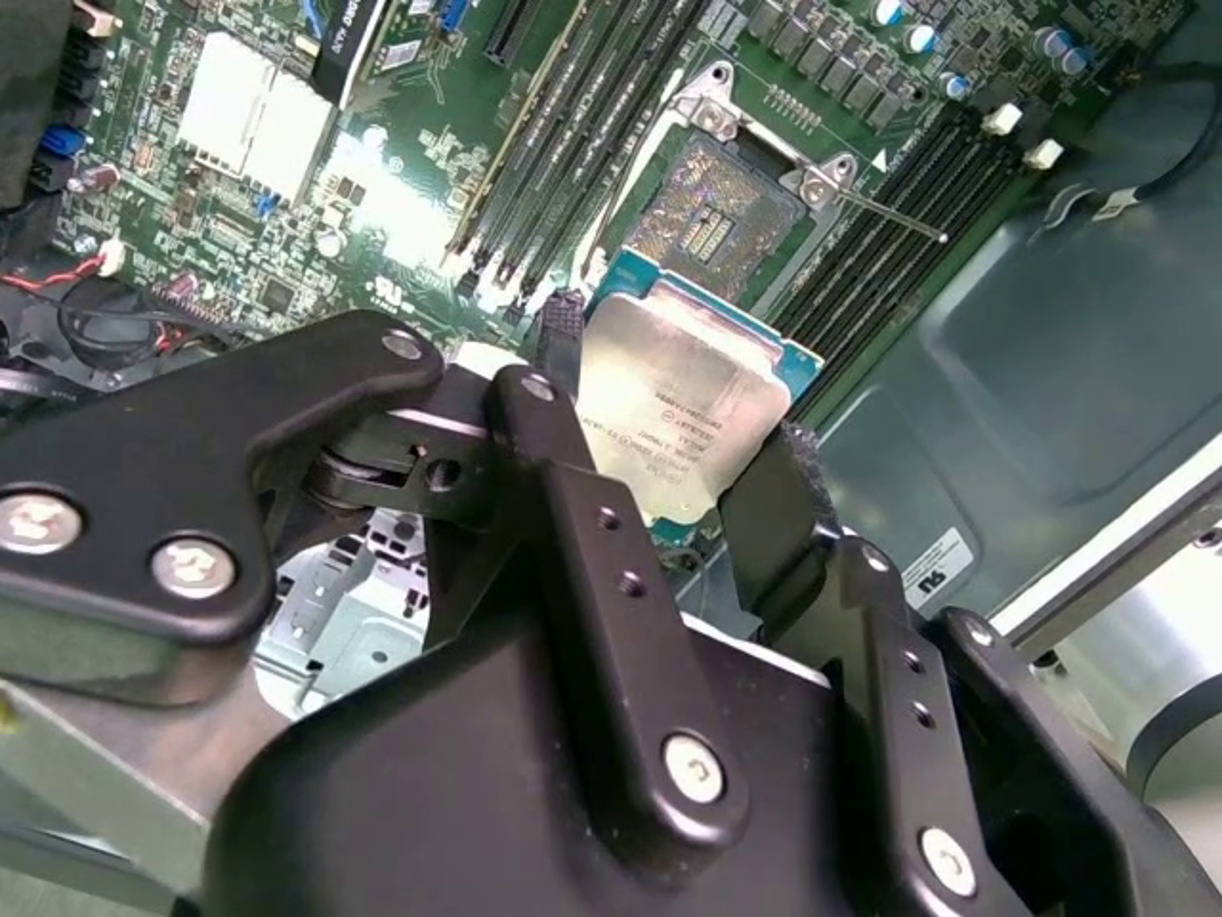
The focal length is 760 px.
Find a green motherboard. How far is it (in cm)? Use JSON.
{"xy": [289, 251], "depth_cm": 29.6}
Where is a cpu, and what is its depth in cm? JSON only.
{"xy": [678, 409], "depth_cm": 14.6}
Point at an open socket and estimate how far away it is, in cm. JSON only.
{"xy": [716, 201], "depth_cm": 27.9}
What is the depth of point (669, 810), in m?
0.057
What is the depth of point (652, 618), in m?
0.075
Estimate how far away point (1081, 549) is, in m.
0.178
